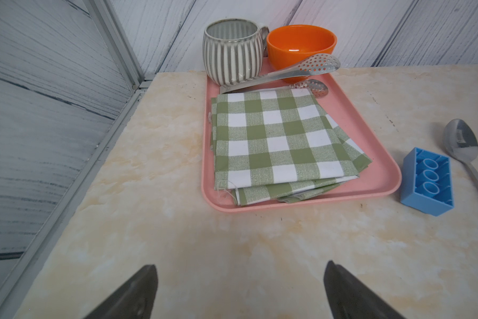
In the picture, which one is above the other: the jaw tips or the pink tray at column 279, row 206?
The pink tray at column 279, row 206 appears above the jaw tips in the picture.
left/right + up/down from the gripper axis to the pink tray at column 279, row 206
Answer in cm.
Shift 4.2 cm to the right and 2.3 cm down.
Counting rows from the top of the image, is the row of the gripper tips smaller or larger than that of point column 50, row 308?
The row number is smaller for the gripper tips.
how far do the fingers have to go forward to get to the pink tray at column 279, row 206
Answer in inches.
The pink tray at column 279, row 206 is 3.2 in ahead.
